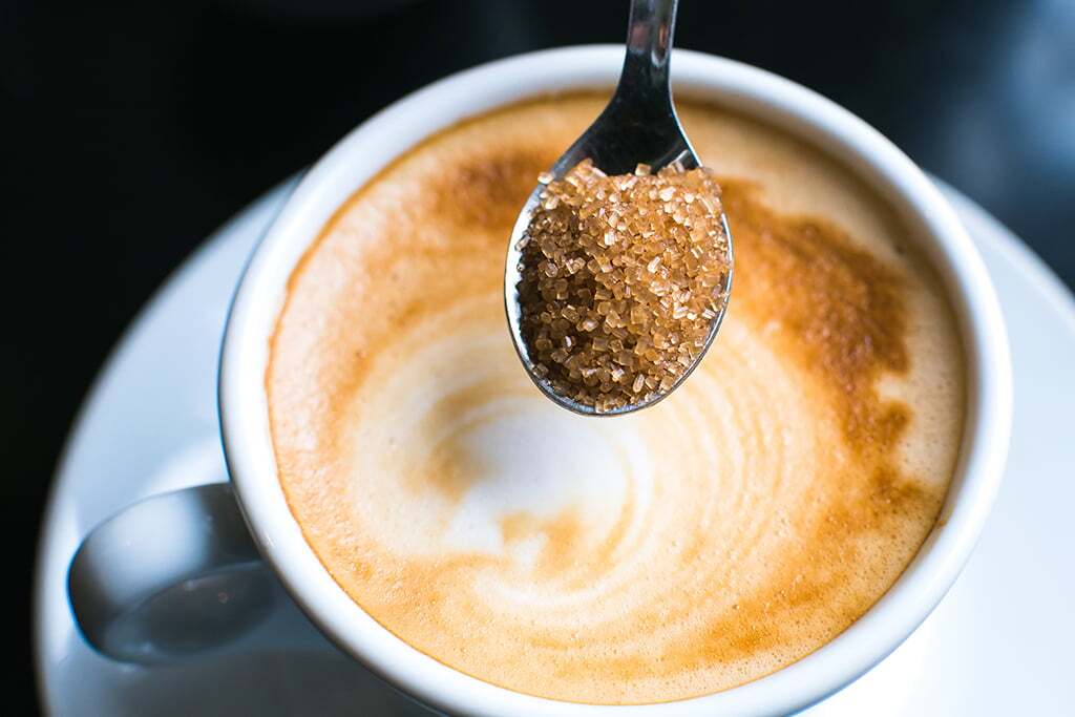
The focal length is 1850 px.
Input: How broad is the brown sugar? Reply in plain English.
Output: About 2.4cm across.
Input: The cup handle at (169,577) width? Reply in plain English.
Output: Somewhere near 2.2cm.
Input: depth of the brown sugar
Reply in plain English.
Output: 20.7cm or so.
